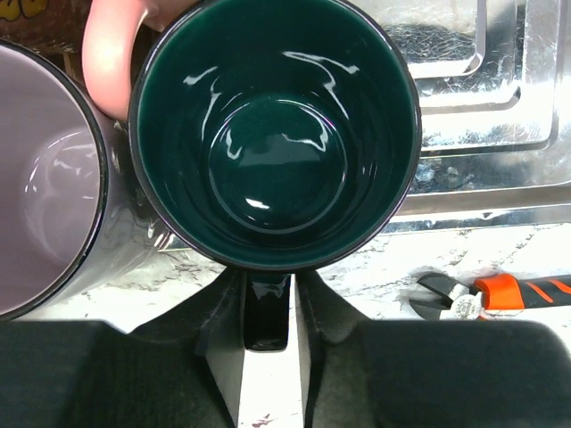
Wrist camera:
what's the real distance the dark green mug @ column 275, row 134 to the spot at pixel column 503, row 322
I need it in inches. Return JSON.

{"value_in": 4.8}

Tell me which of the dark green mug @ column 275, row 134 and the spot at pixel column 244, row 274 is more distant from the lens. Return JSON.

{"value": "dark green mug @ column 275, row 134"}

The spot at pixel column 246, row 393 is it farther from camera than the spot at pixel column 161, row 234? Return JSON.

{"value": true}

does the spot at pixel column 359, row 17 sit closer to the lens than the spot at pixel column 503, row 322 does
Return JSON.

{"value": false}

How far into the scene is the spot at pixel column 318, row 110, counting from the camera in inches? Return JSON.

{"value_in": 5.6}

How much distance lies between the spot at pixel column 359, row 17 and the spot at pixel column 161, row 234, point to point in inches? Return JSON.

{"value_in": 5.3}

